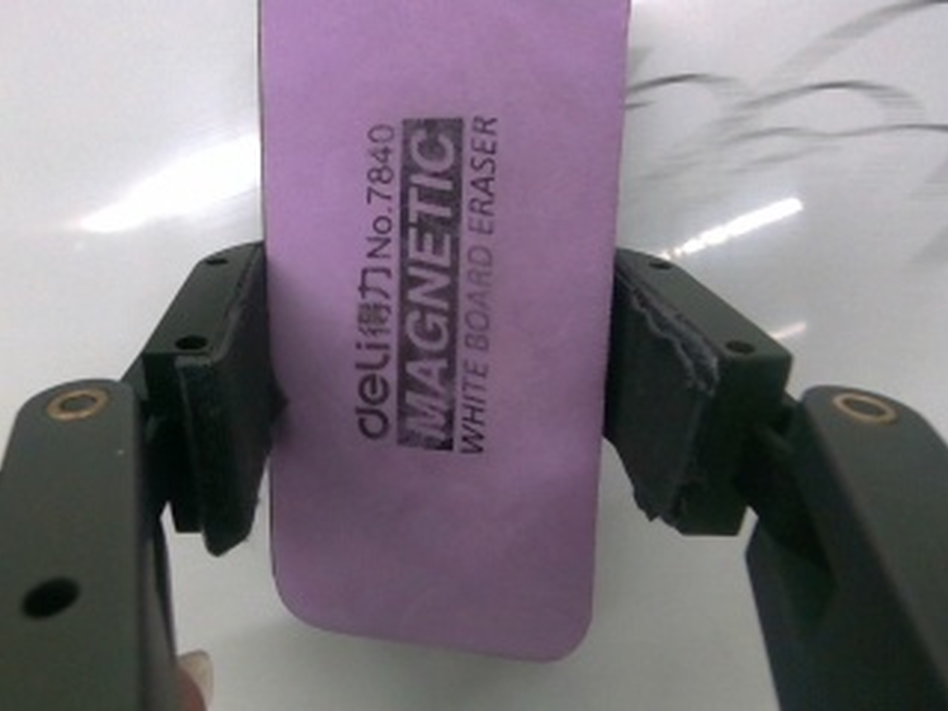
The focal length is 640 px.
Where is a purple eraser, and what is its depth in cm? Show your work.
Pixel: (445, 102)
Endpoints: (274, 330), (605, 330)
Size in the image = 605 - 274 = 331 px
Actual size ~ 5.2 cm
Depth = focal length * actual size / size in the image = 640 * 5.2 / 331 = 10.1 cm
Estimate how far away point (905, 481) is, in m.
0.063
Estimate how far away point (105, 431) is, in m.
0.071
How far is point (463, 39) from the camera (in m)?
0.093
